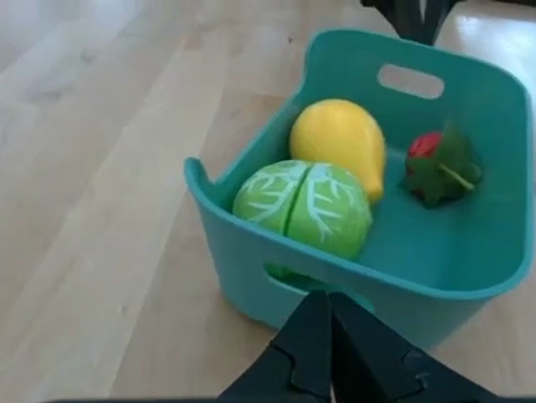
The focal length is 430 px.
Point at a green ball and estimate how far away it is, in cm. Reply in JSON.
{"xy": [303, 198], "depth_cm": 15.1}
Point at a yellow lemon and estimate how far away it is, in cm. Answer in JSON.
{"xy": [337, 133], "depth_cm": 18.2}
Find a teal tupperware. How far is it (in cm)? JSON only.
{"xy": [444, 256], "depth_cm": 18.9}
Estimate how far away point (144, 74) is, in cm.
28.2
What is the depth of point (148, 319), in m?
0.16
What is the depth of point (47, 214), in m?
0.19
